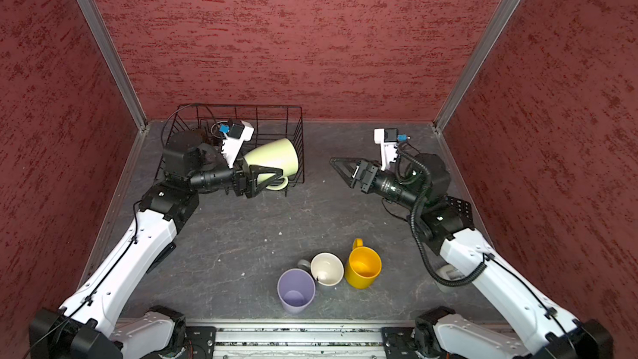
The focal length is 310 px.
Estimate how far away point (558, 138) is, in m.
0.755
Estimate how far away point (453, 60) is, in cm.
106.3
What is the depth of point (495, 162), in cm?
97.0
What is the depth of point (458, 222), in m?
0.563
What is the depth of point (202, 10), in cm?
91.8
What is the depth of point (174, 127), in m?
1.075
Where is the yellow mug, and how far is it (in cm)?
(363, 266), 86.4 cm
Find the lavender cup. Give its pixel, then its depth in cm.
(296, 289), 83.1 cm
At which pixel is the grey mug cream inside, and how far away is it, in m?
(328, 268), 0.859 m
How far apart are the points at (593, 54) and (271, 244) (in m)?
0.882
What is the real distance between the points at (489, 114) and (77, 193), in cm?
127.0
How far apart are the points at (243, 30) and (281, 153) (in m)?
0.503
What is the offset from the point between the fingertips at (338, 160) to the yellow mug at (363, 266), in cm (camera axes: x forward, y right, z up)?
14.1, 9.7, -29.6
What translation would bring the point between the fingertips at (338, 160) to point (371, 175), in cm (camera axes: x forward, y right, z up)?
-8.8, 5.1, -3.0
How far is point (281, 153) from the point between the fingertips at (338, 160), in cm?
14.7
